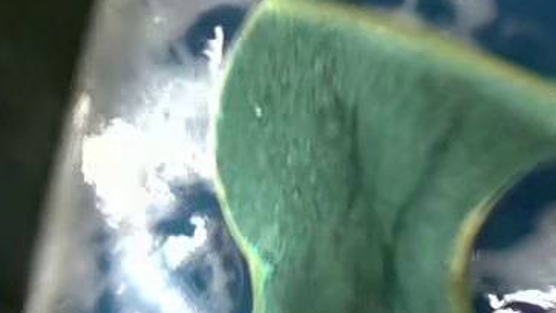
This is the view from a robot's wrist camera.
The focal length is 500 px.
the point at column 207, row 56 further than 200 mm from cam
Answer: No.
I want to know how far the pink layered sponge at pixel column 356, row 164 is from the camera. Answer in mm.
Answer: Not found.
